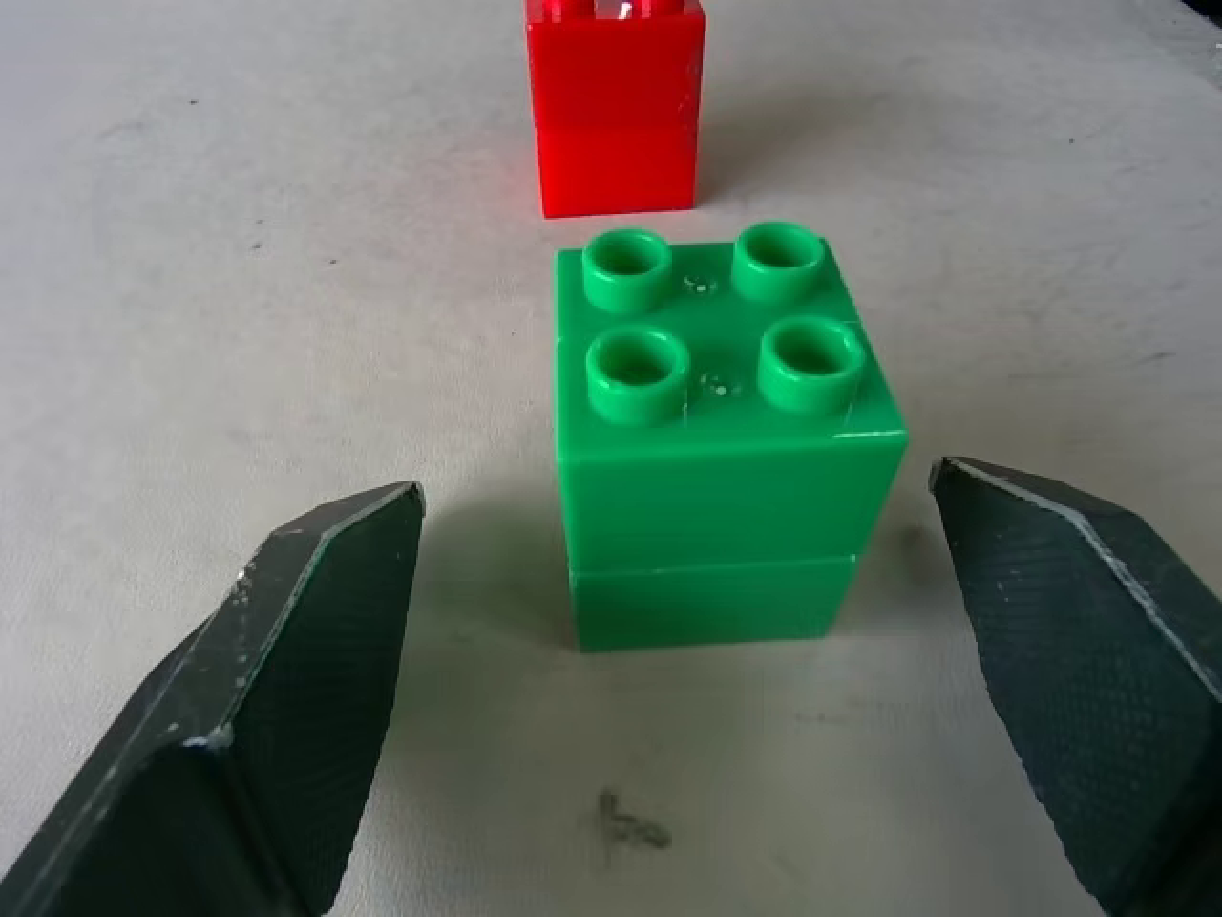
Turn the image a quarter turn anticlockwise: which of the red cube located at <617, 65> or the green cube located at <732, 434> is then nearer the left-hand edge?
1: the red cube 2: the green cube
1
If a banner gradually covered the image from the top down, which of the red cube located at <617, 65> or the green cube located at <732, 434> would be hidden first?
1: the green cube 2: the red cube
2
A rangefinder aimed at the red cube located at <617, 65> accidentally measured the green cube located at <732, 434> instead. Is the resulting reading for the red cube located at <617, 65> too high or too low?
1: too low 2: too high
1
